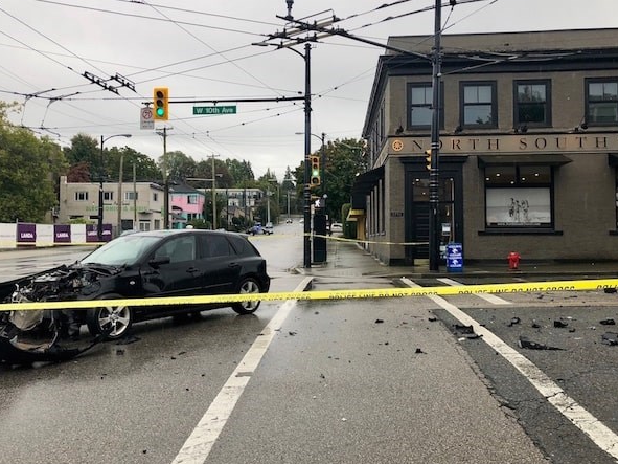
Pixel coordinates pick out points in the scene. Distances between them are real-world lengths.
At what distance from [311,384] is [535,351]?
3.09m

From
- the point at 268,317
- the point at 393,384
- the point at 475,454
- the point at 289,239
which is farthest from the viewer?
the point at 289,239

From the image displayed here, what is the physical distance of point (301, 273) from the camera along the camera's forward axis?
1908cm

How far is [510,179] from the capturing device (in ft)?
68.3

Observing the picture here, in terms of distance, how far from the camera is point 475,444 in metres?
4.15

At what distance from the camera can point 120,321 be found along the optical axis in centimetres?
753

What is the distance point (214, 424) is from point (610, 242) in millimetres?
19928

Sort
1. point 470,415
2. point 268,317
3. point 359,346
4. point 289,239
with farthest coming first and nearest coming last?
1. point 289,239
2. point 268,317
3. point 359,346
4. point 470,415

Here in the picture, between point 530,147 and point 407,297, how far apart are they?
37.7ft

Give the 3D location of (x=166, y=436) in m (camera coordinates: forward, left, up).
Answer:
(4.27, 1.09, -1.57)

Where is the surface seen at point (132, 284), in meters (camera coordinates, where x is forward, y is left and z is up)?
(7.73, 2.47, -0.73)

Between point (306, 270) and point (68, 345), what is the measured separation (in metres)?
13.2

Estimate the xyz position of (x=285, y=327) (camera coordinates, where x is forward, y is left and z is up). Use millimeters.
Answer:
(8677, 361, -1480)

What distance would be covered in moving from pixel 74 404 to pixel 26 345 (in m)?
2.16

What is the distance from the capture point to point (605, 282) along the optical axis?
8.33 meters

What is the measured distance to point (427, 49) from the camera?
21020mm

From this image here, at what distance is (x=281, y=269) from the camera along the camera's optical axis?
67.8 feet

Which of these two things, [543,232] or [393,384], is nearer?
[393,384]

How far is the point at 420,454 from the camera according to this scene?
3977 mm

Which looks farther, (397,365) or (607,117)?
(607,117)

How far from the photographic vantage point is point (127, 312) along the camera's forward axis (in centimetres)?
761

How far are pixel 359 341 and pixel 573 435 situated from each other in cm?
353

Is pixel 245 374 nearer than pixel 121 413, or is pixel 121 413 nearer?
pixel 121 413
